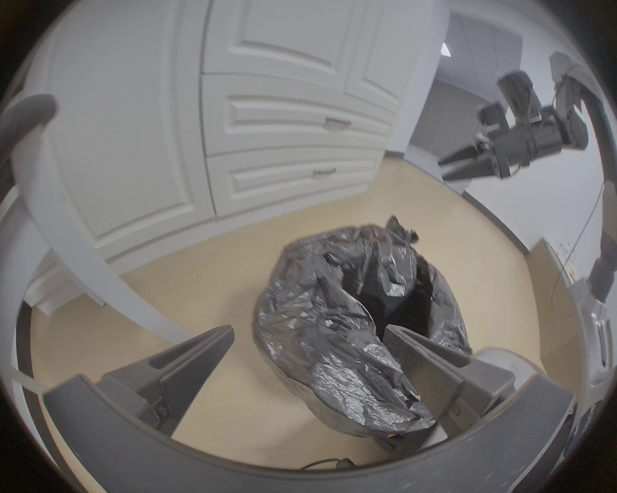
Looking through the camera, the surface at (349, 100) is about 414 millimetres away.
Looking through the camera, the surface at (404, 145) is about 1799 millimetres away.
Looking through the camera, the surface at (223, 383) is about 253 millimetres away.
Looking through the camera, the surface at (449, 220) is about 939 millimetres away.
Looking through the camera, the surface at (258, 283) is about 426 millimetres away.
Looking through the camera, the surface at (208, 248) is about 467 millimetres away.
